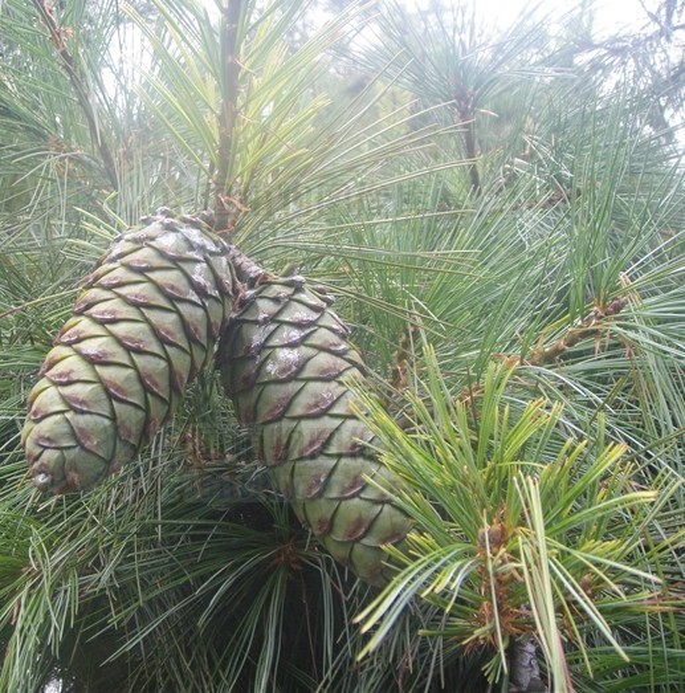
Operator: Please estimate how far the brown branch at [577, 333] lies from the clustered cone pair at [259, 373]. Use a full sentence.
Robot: The 3D distance between the brown branch at [577, 333] and the clustered cone pair at [259, 373] comes to 17.7 centimetres.
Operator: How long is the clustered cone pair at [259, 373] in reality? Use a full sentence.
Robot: The actual length of the clustered cone pair at [259, 373] is close to 17.6 centimetres.
